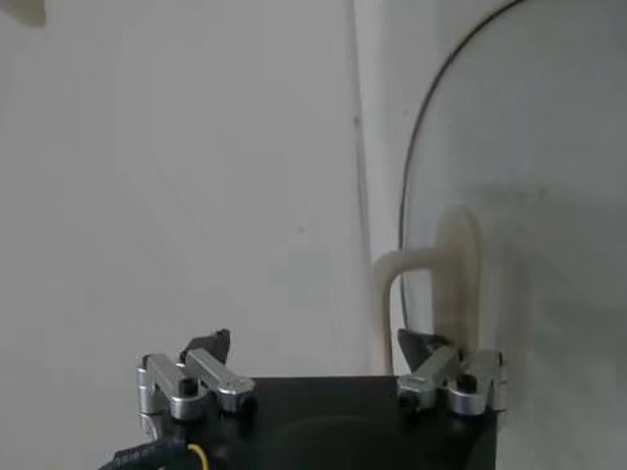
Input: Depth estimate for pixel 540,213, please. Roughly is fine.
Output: 0.18 m
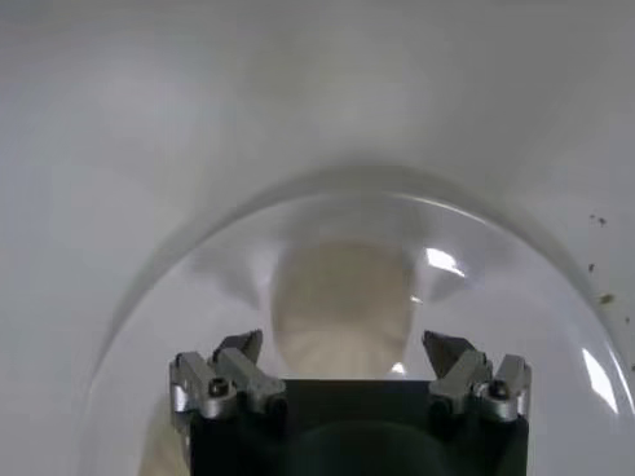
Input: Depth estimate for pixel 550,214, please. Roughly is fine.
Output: 0.27 m
